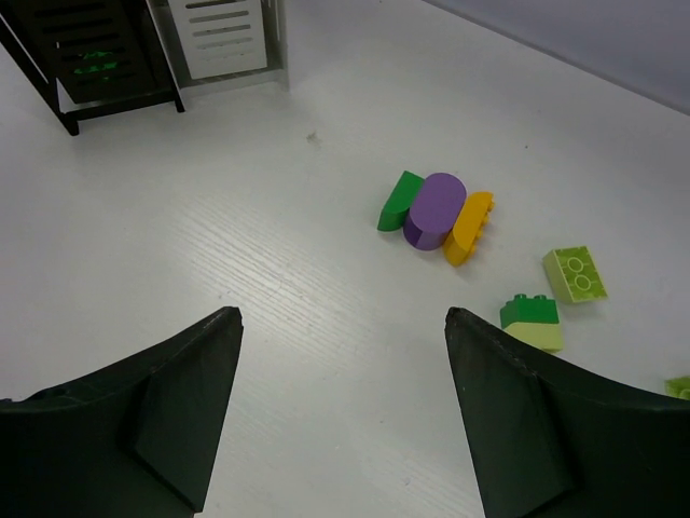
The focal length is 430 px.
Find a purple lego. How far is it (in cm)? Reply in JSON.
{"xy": [439, 202], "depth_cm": 35.1}
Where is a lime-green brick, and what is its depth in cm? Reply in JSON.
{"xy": [571, 269], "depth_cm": 34.3}
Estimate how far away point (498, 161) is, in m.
0.413
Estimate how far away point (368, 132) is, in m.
0.419
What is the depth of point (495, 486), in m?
0.100
